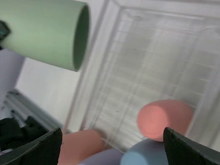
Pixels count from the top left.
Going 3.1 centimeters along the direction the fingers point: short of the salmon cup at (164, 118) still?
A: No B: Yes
B

